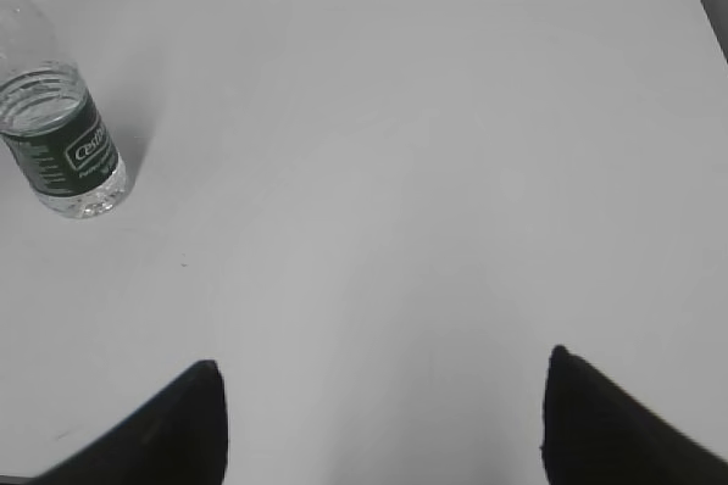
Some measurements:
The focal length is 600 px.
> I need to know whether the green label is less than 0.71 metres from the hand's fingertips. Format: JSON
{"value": true}
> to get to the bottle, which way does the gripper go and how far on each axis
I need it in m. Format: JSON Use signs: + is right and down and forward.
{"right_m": -0.186, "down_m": -0.004, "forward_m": 0.253}
